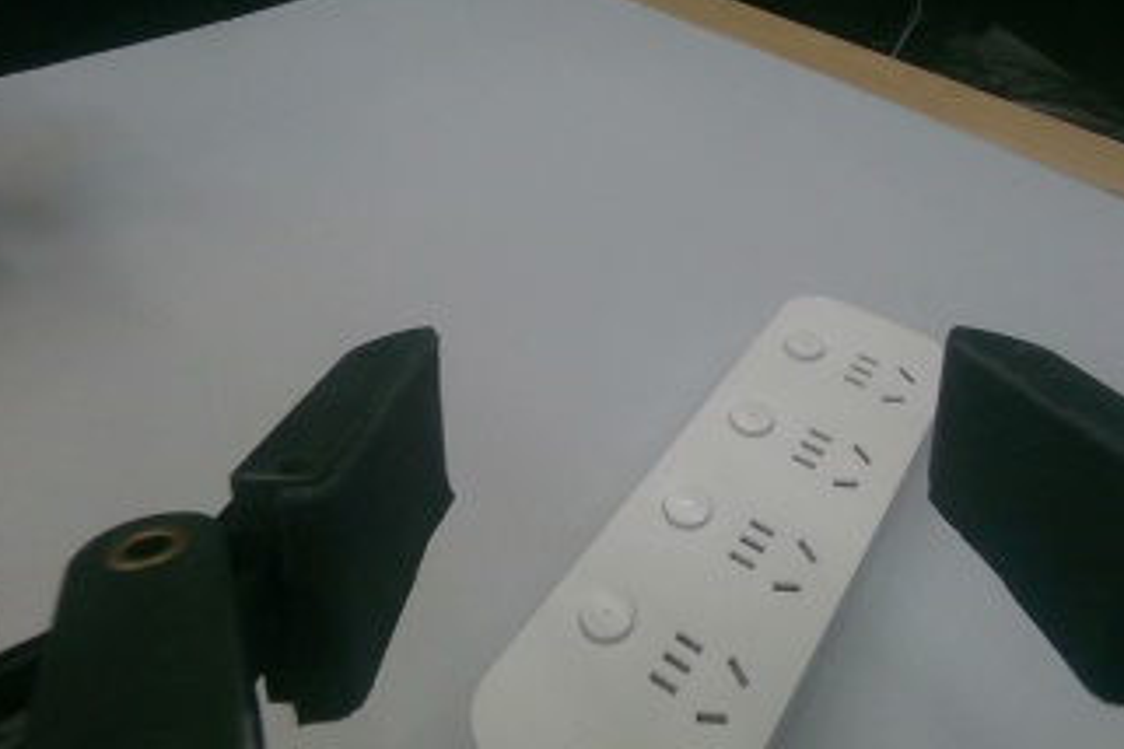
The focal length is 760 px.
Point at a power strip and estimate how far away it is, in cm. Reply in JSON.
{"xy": [660, 652], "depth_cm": 19.7}
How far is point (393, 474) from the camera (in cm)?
8.1
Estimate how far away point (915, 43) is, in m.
2.270
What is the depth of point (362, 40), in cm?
55.5
